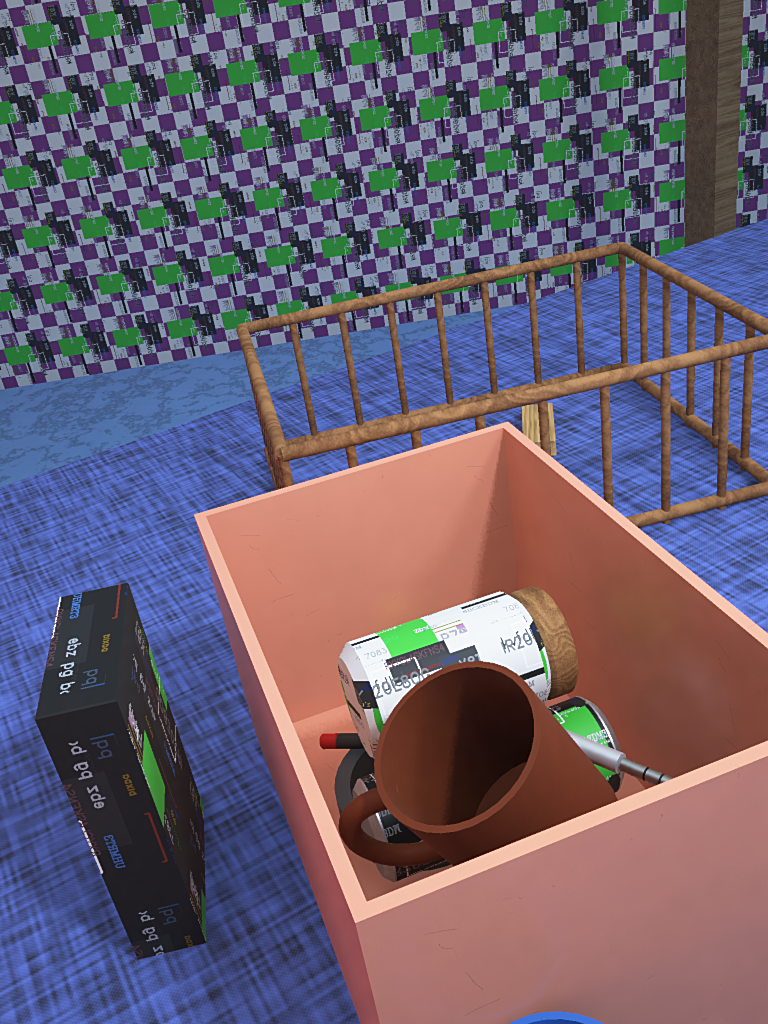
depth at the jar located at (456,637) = 47.8 cm
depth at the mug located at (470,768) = 46.8 cm
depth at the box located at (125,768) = 45.3 cm
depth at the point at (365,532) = 60.5 cm
